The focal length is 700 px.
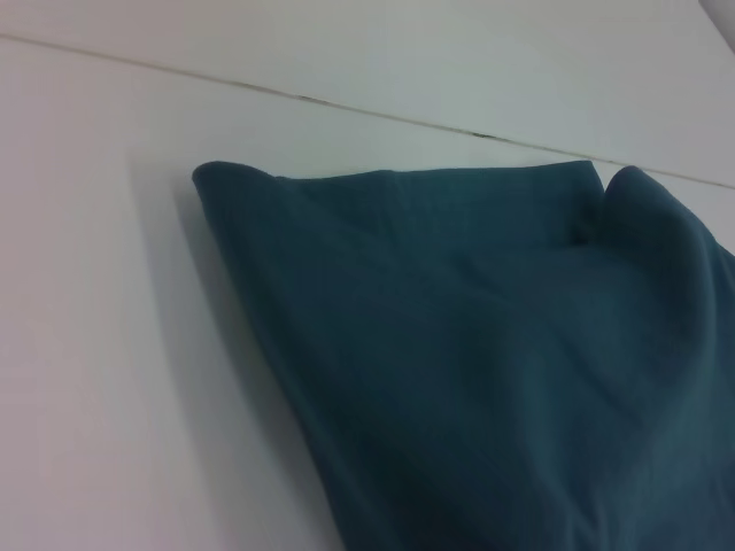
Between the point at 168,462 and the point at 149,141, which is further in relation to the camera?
the point at 149,141

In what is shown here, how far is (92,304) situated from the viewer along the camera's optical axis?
8.10 inches

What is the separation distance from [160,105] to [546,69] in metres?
0.283

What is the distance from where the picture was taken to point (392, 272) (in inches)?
10.50

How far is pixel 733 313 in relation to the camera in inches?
13.84

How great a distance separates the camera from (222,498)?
0.642 feet

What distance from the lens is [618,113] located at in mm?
480

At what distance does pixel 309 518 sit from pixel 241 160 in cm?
13.5

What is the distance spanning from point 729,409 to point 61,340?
0.282 meters

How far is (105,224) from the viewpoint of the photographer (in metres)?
0.222

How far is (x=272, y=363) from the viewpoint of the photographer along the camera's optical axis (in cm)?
22.4

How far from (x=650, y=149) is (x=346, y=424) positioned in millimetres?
353

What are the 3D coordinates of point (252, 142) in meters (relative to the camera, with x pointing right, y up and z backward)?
(-0.042, 0.054, -0.277)

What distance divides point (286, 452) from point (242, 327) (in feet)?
0.142

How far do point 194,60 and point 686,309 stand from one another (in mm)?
236

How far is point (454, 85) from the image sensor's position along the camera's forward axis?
0.384m

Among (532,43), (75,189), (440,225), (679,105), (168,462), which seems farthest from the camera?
(679,105)

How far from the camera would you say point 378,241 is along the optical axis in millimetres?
275

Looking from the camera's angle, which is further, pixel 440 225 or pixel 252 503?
pixel 440 225

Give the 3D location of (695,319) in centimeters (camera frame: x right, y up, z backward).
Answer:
(14.8, -1.8, -31.1)

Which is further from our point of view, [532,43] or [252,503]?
[532,43]

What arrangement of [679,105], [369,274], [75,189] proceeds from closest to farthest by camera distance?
[75,189] → [369,274] → [679,105]

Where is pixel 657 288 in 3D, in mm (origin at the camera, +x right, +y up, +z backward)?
(136, -4, -322)
